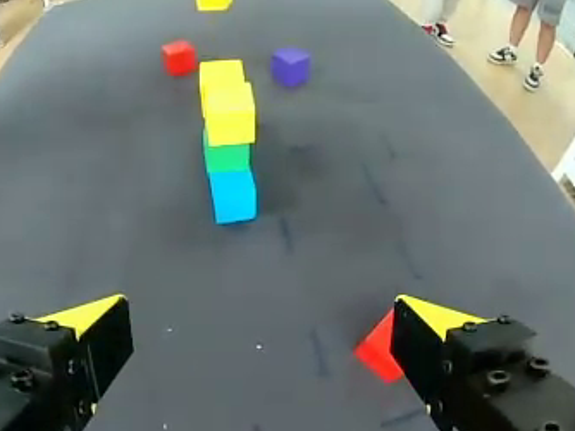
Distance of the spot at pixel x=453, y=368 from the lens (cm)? 6.7cm, roughly.
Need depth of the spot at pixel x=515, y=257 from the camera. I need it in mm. Roughly 252mm.
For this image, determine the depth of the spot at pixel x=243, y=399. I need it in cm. Close to 19.3cm.
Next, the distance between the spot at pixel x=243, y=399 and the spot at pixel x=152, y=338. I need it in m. Just about 0.069m.
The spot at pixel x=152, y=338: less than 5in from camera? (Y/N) N
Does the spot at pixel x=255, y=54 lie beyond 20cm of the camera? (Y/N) Y
